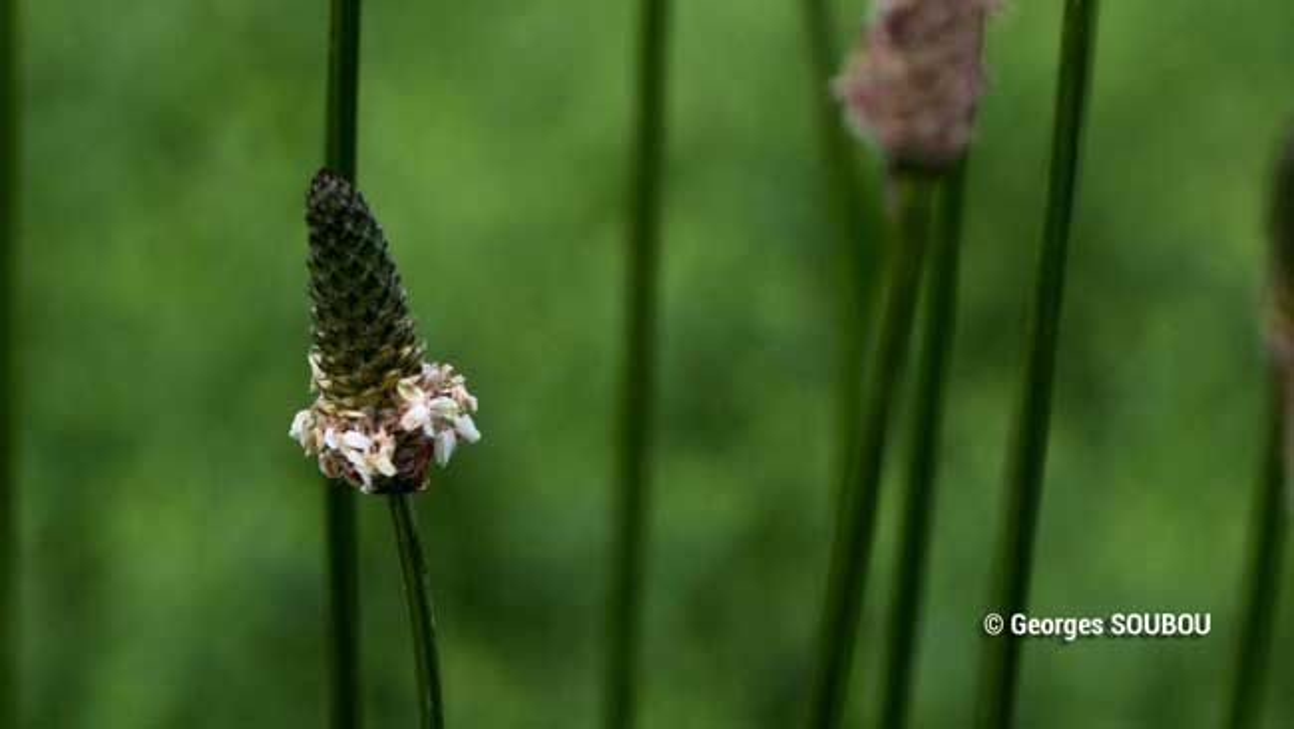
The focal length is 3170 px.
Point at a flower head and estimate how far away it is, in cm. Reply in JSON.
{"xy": [369, 357], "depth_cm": 22.7}
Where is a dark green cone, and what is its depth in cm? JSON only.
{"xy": [355, 299], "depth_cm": 22.6}
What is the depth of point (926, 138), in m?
0.217
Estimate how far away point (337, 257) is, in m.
0.225
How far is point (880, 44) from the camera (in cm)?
21.7
